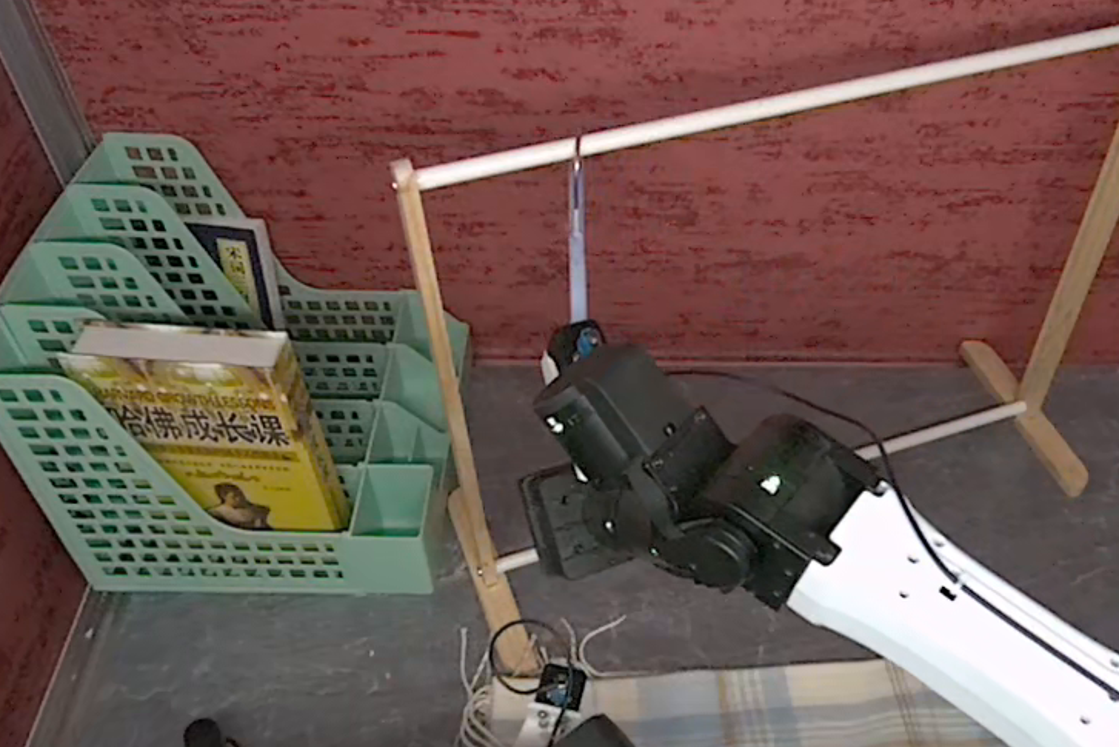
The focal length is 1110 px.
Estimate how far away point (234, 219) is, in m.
1.106
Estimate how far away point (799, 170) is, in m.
1.073
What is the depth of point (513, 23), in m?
0.954
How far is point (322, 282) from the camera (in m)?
1.188
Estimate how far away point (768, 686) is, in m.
0.971
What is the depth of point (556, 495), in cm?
66.7
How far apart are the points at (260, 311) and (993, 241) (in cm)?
75.4
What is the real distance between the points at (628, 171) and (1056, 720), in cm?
74.1
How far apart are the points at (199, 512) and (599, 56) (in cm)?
52.9
